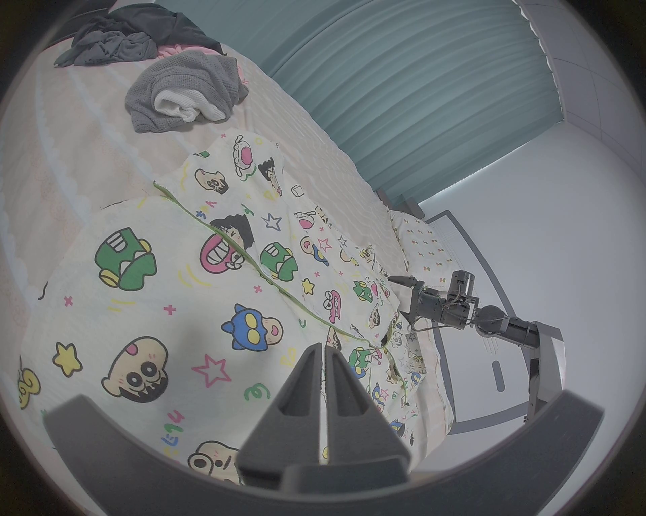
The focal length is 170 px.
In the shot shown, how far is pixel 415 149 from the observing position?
124.2 centimetres

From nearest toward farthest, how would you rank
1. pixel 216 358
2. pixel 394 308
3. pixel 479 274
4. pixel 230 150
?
pixel 216 358, pixel 230 150, pixel 394 308, pixel 479 274

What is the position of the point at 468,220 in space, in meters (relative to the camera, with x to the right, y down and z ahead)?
(1.154, -0.303, 1.110)

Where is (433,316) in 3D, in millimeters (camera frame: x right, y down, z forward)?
(257, 133, 349)

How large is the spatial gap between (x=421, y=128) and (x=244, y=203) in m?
1.619

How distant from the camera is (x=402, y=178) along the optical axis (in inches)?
58.00

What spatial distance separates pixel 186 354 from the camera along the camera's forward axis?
0.093 meters

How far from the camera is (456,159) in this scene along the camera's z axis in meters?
1.209

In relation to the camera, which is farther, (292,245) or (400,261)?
(400,261)

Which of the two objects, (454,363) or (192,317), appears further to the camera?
(454,363)

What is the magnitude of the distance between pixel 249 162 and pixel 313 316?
224 millimetres

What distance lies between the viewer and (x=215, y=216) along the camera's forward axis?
0.153 m

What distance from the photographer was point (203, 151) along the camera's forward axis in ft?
0.587

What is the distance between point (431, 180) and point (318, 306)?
1.811m

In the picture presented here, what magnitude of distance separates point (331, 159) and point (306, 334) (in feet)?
2.390

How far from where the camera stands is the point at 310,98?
100.7 centimetres

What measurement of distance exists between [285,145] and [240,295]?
0.412 m

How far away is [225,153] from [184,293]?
19.5cm

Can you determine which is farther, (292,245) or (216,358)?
(292,245)

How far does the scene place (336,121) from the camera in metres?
1.140

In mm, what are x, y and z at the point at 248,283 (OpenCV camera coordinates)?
(-69, 23, 157)

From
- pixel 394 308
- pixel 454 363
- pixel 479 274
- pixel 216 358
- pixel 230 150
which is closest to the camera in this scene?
pixel 216 358

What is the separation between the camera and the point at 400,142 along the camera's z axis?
121.4 centimetres
